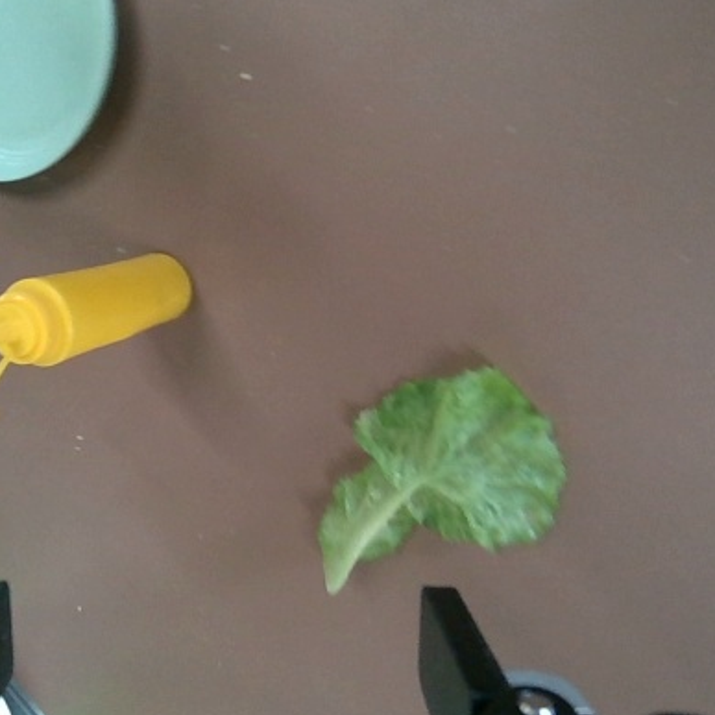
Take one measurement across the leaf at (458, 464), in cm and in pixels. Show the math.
Physical size: about 13.9 cm
Edges: (333, 497), (553, 440)
Apparent size = sqrt((553 - 333)^2 + (497 - 440)^2) = 227 px
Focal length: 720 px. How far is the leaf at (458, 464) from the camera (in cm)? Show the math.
Depth = focal length * physical size / apparent size = 720 * 13.9 / 227 = 44.1 cm
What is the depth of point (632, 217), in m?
0.380
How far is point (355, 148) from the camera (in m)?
0.429
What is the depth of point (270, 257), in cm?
46.4
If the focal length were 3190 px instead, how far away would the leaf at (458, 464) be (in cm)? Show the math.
Depth = focal length * physical size / apparent size = 3190 * 13.9 / 227 = 195.3 cm
